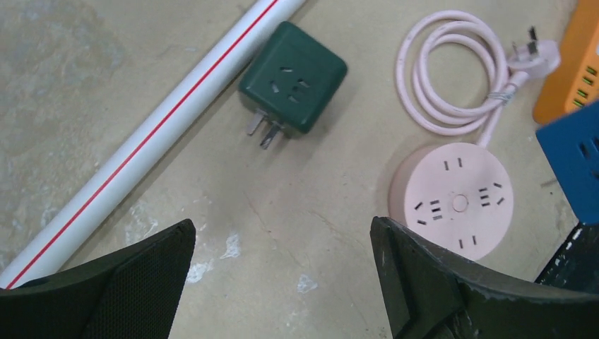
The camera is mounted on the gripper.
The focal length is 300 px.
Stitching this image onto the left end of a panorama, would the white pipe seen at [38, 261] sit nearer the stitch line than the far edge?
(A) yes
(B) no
(B)
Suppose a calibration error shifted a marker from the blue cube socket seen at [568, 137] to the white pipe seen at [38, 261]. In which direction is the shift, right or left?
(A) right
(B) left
(B)
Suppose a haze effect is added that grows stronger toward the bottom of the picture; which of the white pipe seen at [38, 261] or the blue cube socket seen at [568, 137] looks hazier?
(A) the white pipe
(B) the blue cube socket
(A)
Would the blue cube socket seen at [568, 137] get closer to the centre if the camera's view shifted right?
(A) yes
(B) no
(A)
